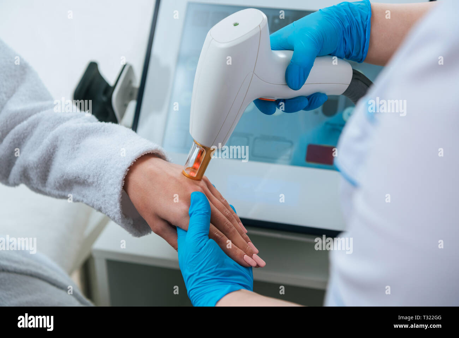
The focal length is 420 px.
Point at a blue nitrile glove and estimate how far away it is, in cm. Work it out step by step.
Position in the image: (207, 259)
Endpoints: (191, 193), (220, 298)
Span in pixels = √((220 - 191)² + (298 - 193)²) = 109 px
Real span ≈ 13.0 cm
Depth = focal length · real span / span in pixels = 420 · 13.0 / 109 = 50.1 cm
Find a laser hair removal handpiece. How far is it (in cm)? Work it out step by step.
Position in the image: (249, 81)
Endpoints: (190, 111), (344, 60)
Span in pixels = √((344 - 190)² + (111 - 60)²) = 162 px
Real span ≈ 18.2 cm
Depth = focal length · real span / span in pixels = 420 · 18.2 / 162 = 47.2 cm
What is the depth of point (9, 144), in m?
0.586
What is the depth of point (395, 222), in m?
0.295
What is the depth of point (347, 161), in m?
0.330
